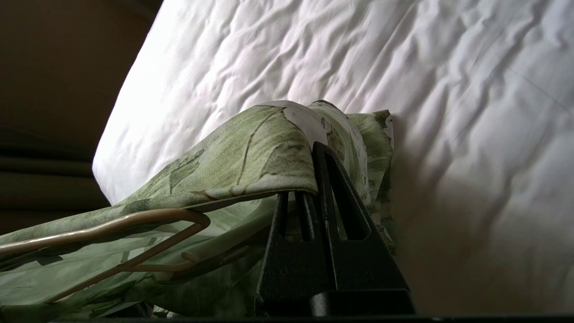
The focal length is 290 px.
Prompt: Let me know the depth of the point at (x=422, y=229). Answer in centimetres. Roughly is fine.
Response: It's roughly 32 centimetres from the lens.

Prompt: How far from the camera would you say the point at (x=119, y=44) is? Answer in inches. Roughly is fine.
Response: The depth is 51 inches.

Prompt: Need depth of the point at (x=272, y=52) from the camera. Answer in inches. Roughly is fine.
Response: The point at (x=272, y=52) sits about 18 inches away.

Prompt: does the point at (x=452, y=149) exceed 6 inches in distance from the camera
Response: yes

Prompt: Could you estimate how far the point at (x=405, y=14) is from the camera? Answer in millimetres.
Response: 365 millimetres.

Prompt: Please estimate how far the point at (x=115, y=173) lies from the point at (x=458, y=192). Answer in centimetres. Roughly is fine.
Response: Estimated: 67 centimetres.

